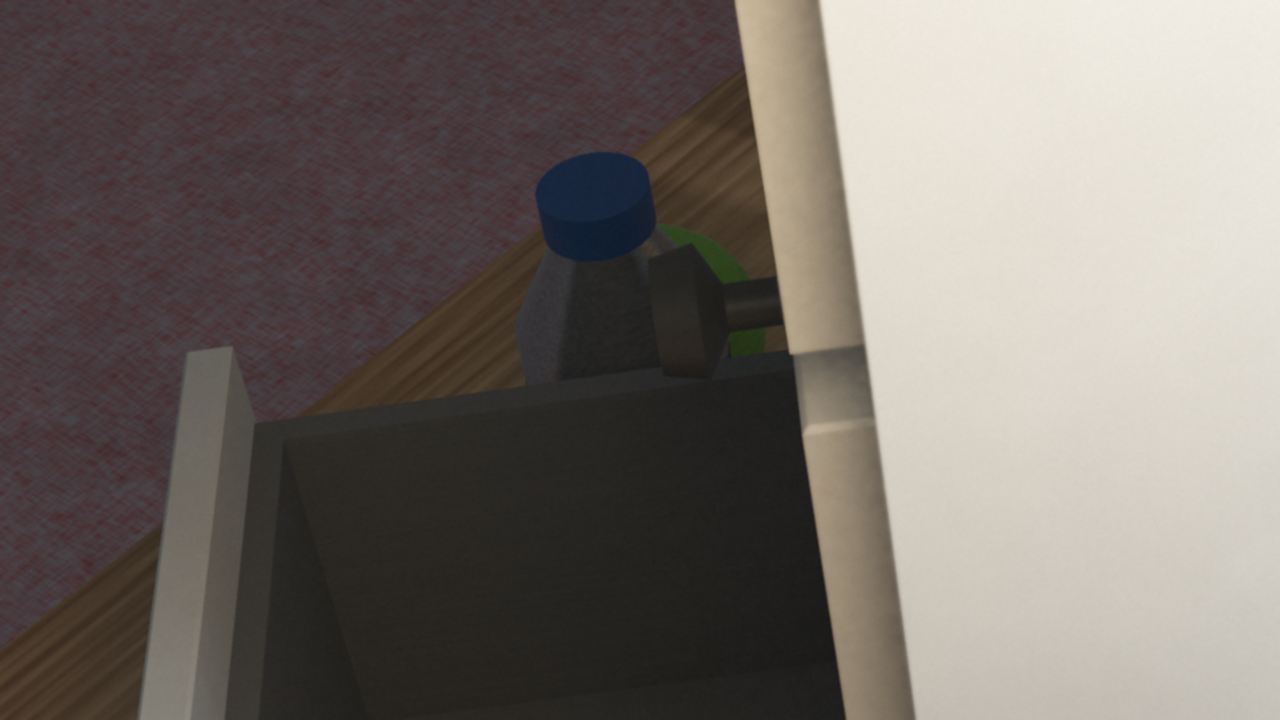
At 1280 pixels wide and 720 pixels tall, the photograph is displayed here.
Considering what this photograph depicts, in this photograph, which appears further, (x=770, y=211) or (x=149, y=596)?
(x=149, y=596)

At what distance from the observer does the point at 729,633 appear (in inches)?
31.38

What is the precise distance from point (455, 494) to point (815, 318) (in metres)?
0.326

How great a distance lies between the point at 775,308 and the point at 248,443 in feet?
0.667

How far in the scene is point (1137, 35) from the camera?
1.299ft

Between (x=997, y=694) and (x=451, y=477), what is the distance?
303 millimetres

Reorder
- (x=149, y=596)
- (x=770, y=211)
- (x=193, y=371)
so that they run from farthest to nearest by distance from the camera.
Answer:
1. (x=149, y=596)
2. (x=193, y=371)
3. (x=770, y=211)

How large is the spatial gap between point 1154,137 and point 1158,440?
5.6 centimetres

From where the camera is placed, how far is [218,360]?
736mm

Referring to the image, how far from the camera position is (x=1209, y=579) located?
0.461 metres

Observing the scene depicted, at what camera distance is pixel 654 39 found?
7.381ft

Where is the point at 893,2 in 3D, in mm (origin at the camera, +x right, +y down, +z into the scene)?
(33, -47, 391)

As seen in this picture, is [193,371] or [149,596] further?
[149,596]

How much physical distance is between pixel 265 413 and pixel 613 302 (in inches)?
48.46

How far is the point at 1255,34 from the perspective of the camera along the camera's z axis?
0.397 metres

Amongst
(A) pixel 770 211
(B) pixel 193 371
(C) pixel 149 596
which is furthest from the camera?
(C) pixel 149 596

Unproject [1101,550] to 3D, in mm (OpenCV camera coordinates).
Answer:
(71, 29, 456)

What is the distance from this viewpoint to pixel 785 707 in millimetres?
795

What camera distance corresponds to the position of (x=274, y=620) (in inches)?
27.81

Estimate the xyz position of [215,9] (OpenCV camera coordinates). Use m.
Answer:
(-0.340, -0.281, 2.378)

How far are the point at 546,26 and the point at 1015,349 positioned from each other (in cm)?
187.8

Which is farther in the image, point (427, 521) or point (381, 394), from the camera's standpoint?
point (381, 394)

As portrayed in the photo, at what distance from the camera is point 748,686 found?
803mm
